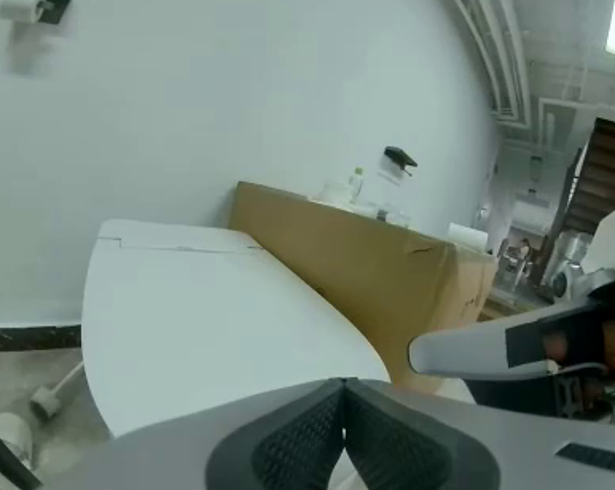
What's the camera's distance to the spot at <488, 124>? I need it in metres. Around 2.447 m.
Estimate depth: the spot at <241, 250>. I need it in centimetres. Approximately 59.6 cm.
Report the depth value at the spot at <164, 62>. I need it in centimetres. The depth is 61.5 cm.
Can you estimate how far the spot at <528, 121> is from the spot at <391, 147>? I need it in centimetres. About 260.7 cm apart.
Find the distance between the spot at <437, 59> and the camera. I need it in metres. The spot at <437, 59> sits about 1.412 m away.
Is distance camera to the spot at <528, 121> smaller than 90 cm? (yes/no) No.
